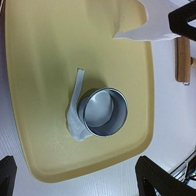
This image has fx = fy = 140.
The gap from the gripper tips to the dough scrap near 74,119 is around 10.2 cm.
